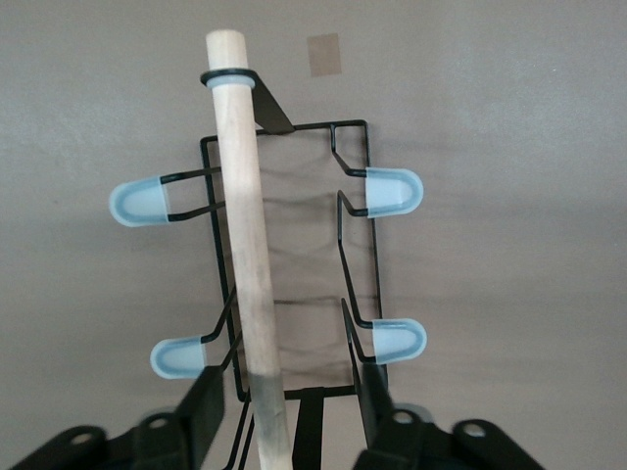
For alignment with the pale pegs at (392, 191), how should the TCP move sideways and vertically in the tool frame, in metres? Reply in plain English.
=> Move 0.043 m right and 0.083 m up.
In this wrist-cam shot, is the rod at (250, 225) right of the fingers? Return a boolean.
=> false
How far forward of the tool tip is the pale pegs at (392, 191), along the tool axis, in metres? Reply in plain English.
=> 0.006 m along the approach axis.
